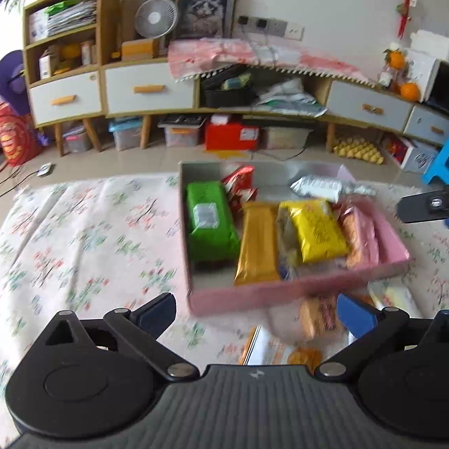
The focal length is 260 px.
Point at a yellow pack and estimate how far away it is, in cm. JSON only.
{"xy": [314, 231], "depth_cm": 27.5}
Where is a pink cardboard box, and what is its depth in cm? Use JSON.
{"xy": [258, 294], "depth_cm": 22.1}
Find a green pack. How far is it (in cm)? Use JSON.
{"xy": [210, 221], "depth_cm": 25.5}
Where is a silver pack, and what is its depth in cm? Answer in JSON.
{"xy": [321, 187], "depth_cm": 31.7}
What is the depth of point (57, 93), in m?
0.699
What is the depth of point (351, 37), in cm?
95.2
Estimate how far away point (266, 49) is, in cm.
82.8
